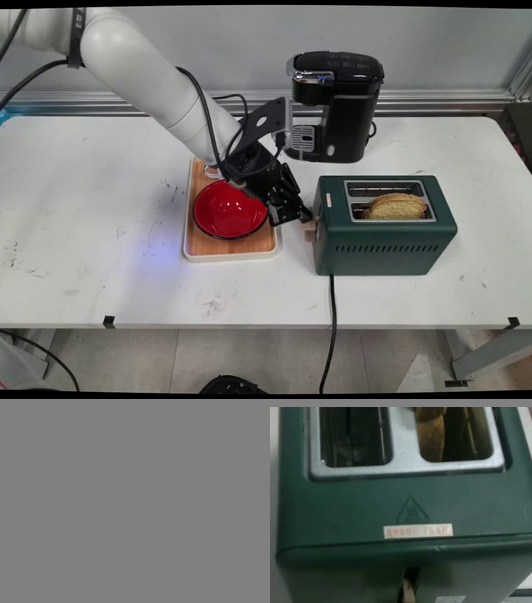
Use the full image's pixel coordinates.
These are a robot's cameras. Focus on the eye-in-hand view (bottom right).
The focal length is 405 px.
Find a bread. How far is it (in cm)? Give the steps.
Position in the image: (433, 430)
Edges: (416, 429), (444, 429)
Size in the image = 444 - 416 = 28 px
Real size: about 1.6 cm
Distance from the camera = focal length * real size / size in the image = 405 * 1.6 / 28 = 23.1 cm
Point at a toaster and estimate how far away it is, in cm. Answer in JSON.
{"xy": [417, 565], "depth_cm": 18.7}
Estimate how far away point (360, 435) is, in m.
0.308
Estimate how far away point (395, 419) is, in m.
0.210
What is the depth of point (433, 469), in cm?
19.5
